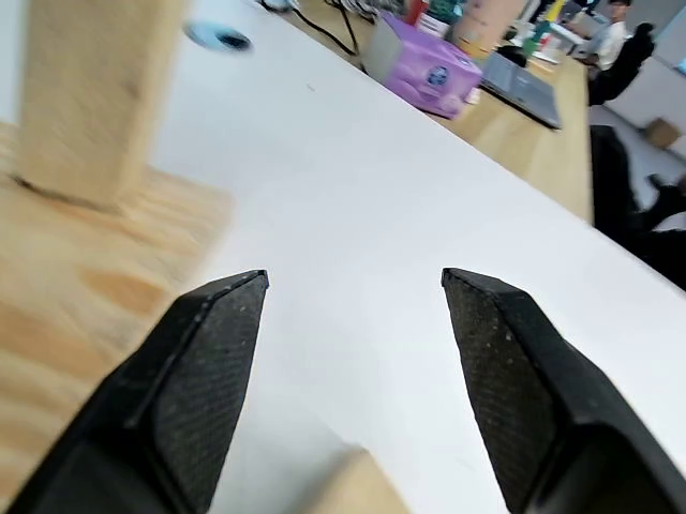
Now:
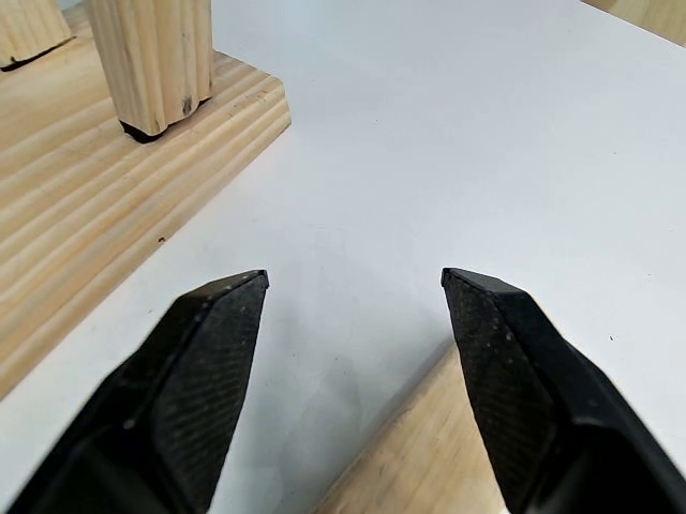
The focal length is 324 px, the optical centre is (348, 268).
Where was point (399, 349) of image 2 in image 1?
[272, 487]
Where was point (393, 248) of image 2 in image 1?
[277, 356]
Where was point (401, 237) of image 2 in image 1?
[286, 342]
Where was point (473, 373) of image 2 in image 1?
on the gripper
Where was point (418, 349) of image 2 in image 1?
[295, 484]
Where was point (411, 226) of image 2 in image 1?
[297, 329]
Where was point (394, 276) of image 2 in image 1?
[275, 391]
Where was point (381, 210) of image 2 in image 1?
[267, 310]
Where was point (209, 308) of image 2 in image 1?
on the gripper
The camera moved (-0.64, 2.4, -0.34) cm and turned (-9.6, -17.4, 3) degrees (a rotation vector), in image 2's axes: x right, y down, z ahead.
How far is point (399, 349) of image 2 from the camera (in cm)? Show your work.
Match in image 1: (272, 487)
Lens distortion: small
Corrected for the turn = (272, 487) rotated by (9.6, 17.4, -3) degrees = (383, 413)
Parallax in y = 413 − 349 = 64 px
Pixels from centre = 413 − 268 = 145 px
Depth = (focal length × move down − pixels from centre × move ahead) ÷ parallax = (324 × 2.4 − 145 × (-0.34)) ÷ 64 = (777.6 − (-49.3)) ÷ 64 = 826.9 ÷ 64 = 12.9 cm
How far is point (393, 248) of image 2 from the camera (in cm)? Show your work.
Match in image 1: (277, 356)
Lens distortion: small
Corrected for the turn = (277, 356) rotated by (9.6, 17.4, -3) degrees = (380, 299)
Parallax in y = 299 − 248 = 51 px
Pixels from centre = 299 − 268 = 31 px
Depth = (focal length × move down − pixels from centre × move ahead) ÷ parallax = (324 × 2.4 − 31 × (-0.34)) ÷ 51 = (777.6 − (-10.54)) ÷ 51 = 788.14 ÷ 51 = 15.5 cm
